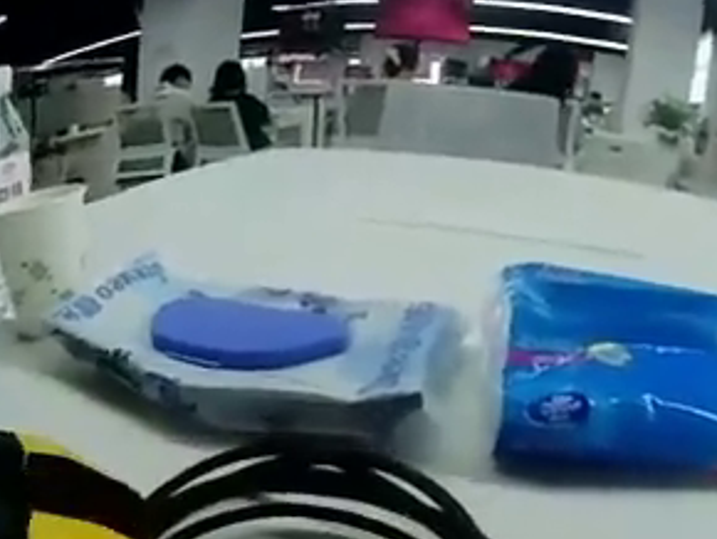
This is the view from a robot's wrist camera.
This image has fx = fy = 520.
the blue soft tissue pack @ x=636, y=386 → the blue oval lid @ x=260, y=349 length:
160 mm.
pixel x=636, y=441–pixel x=443, y=515 distance:
78 mm.
pixel x=203, y=377 depth from viewpoint:
209 mm.
distance between pixel x=349, y=23 and pixel x=203, y=377:
3915 mm.
